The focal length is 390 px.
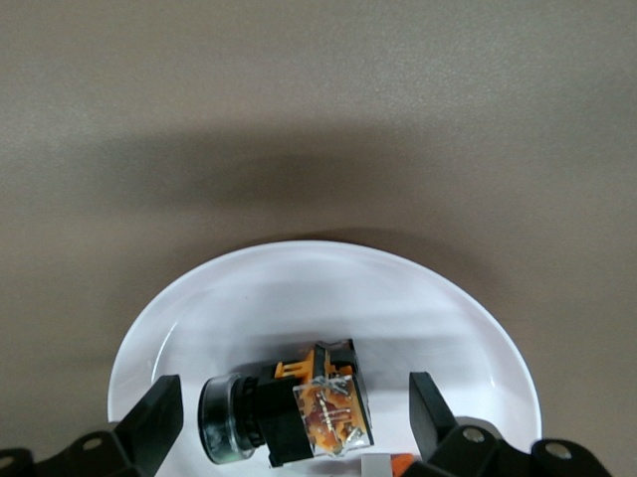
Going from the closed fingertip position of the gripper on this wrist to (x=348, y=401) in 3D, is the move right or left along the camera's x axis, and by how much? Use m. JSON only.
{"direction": "right", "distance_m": 0.022}

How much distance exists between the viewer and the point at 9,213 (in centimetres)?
16.5

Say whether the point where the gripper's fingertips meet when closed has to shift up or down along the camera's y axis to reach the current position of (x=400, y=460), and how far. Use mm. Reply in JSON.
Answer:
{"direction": "down", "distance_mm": 43}

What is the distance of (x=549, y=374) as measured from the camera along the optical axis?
0.167 m

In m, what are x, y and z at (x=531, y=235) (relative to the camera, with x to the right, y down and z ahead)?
(0.083, -0.002, 0.151)

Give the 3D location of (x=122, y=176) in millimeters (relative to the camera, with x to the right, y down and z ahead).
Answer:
(-81, -26, 157)

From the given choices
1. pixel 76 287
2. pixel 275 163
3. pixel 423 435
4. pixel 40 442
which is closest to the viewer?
pixel 423 435

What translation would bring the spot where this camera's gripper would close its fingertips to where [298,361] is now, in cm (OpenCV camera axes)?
(0.1, -0.8, 0.0)

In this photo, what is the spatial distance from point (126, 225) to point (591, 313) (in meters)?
0.198

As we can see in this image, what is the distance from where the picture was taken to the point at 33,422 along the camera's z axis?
0.644ft

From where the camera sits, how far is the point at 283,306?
16.3 centimetres

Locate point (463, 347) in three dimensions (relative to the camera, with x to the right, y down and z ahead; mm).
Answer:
(60, 45, 160)

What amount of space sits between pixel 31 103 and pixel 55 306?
0.089 metres

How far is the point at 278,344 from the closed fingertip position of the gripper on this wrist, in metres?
0.017

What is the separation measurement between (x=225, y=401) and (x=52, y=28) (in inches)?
6.13

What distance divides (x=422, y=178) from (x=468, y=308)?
0.053 metres

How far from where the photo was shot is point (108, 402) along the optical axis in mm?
165

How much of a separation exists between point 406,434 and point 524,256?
96mm

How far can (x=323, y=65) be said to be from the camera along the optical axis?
0.456 feet

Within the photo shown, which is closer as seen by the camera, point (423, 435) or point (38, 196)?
point (423, 435)

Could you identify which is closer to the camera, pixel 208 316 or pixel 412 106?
pixel 412 106

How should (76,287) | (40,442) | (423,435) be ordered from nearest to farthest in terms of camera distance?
(423,435) → (76,287) → (40,442)

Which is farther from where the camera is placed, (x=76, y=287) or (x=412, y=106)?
(x=76, y=287)

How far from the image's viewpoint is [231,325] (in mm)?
167

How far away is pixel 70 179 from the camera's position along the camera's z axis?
159 millimetres

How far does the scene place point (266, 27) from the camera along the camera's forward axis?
0.137 metres

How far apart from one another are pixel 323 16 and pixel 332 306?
0.110 metres
